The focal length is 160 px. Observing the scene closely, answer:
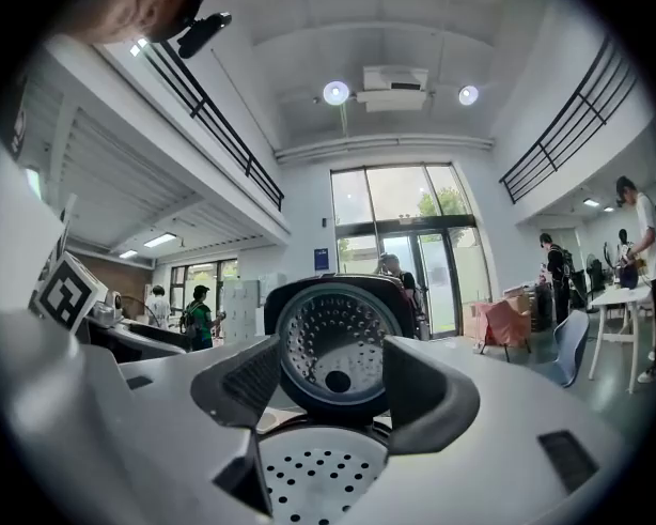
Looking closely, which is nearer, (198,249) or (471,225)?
(471,225)

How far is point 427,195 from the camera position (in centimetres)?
337.9

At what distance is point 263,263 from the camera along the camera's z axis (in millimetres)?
3474

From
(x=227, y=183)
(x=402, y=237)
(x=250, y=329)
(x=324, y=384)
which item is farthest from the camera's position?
(x=402, y=237)

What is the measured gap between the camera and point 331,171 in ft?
12.763

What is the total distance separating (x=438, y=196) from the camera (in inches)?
130.81

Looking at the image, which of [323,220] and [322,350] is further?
[323,220]

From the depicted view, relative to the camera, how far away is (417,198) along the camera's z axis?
341.4cm

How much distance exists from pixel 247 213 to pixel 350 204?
2.394 m

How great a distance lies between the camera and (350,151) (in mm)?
3515

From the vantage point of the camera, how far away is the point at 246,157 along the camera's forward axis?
7.709 feet

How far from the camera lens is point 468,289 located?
9.249 feet

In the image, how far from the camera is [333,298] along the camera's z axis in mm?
271

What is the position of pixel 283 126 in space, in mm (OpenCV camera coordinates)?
(-1190, -3600, 3431)

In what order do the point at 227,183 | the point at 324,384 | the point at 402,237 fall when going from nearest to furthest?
the point at 324,384 → the point at 227,183 → the point at 402,237

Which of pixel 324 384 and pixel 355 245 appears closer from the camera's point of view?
pixel 324 384

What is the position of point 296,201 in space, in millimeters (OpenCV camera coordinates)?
(-751, -1446, 3646)

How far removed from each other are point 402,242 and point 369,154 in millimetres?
2352

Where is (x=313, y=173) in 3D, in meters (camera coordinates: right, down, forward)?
(-0.369, -2.246, 3.755)

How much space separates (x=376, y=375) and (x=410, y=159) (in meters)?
4.826

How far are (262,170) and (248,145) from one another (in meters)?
0.569

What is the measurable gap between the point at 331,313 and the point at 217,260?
4838 millimetres

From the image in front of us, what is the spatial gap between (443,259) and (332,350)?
377.1 centimetres
